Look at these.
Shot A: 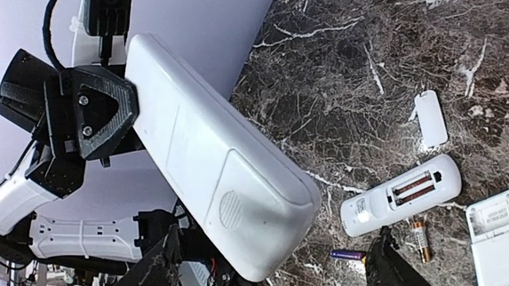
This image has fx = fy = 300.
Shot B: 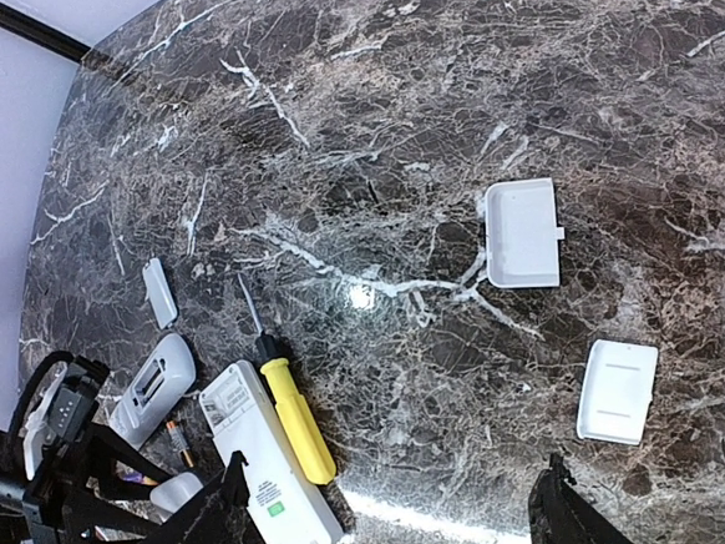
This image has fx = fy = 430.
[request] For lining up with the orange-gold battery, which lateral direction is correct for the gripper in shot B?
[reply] Left.
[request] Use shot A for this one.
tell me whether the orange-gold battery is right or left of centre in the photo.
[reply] Right.
